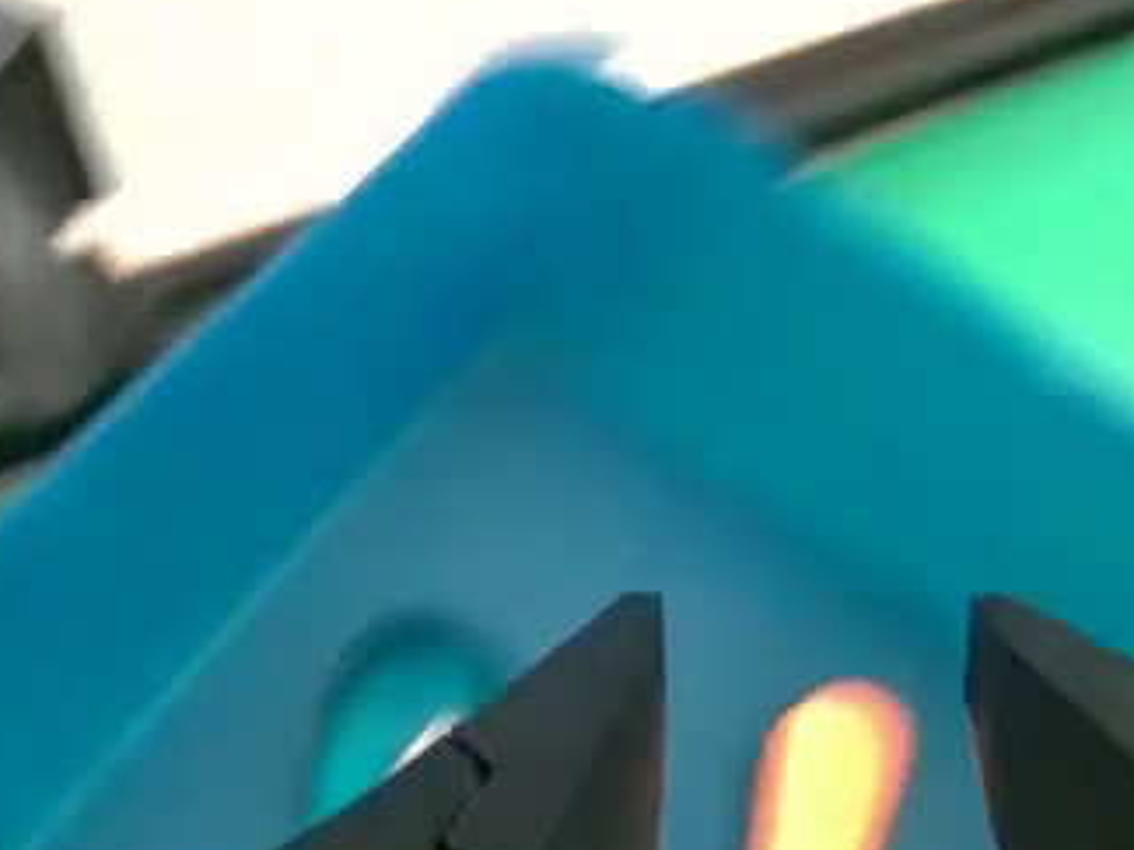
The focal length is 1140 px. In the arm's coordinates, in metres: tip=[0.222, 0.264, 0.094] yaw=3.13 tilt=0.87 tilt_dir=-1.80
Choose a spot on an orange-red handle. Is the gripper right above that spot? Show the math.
Orange-red handle: pixel (817, 806)
Going straight down, the gripper lands at: (643, 813)
Error right in the picture ≈ 0.028 m
Error up in the picture ≈ 0.001 m
Picture right, in the arm's axes = (cos(yaw), sin(yaw)) = (cos(3.13), sin(3.13)) = (-1.000, 0.012)
Picture up, in the arm's axes = (-sin(yaw), cos(yaw)) = (-0.012, -1.000)
Move = error right · picture right + error up · picture up = 0.028 · (-1.000, 0.012) + 0.001 · (-0.012, -1.000) = (-0.028, -0.001) m
New position = tip + move = (0.222, 0.264) + (-0.028, -0.001) = (0.194, 0.263) m
Distance to move = √((-0.028)² + (-0.001)²) = 0.028 m
Lined up (within 0.02 m)? 0.028 ≥ 0.02, so no
